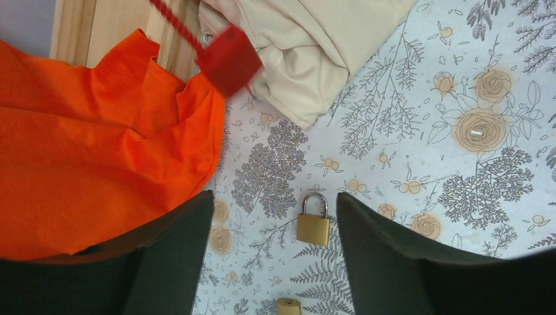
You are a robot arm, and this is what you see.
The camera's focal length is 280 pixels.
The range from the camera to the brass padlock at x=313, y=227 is 31.8 centimeters.
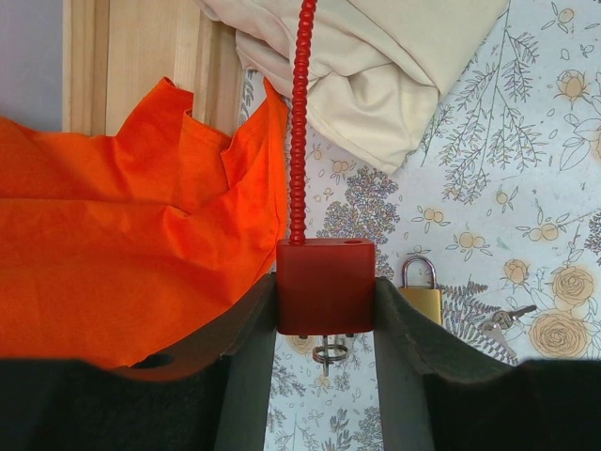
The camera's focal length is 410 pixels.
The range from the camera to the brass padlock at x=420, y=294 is 33.2 centimeters.
